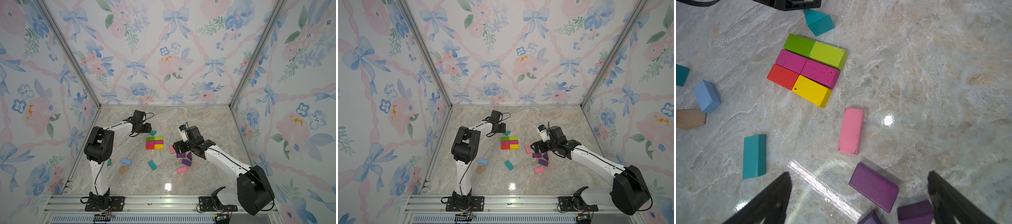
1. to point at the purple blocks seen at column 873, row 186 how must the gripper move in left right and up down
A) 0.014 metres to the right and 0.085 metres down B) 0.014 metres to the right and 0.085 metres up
A
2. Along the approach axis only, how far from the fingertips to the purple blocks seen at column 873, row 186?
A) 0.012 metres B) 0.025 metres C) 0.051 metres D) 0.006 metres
C
